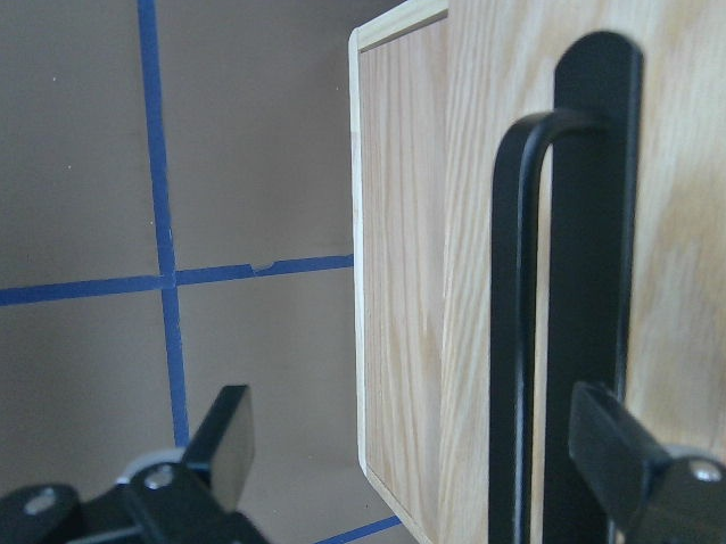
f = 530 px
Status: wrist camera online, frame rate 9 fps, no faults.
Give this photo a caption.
Gripper near a black handle on wood
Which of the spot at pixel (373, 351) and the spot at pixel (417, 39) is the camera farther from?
the spot at pixel (373, 351)
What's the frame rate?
9 fps
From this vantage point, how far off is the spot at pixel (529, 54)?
19.1 cm
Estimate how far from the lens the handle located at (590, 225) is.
16.7 cm
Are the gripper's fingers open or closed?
Open
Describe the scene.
A black handle on a matching backplate is fixed to a light wooden panel on the right. On the left is a grey-brown surface crossed by blue lines. Dark gripper fingers show at the bottom of the view.
